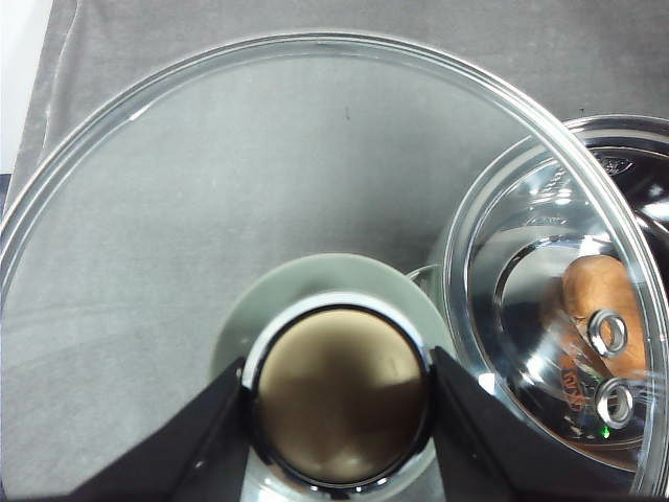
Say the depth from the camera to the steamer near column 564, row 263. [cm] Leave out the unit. 38.4
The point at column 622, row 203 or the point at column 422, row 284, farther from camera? point at column 422, row 284
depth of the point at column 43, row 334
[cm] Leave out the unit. 44.8
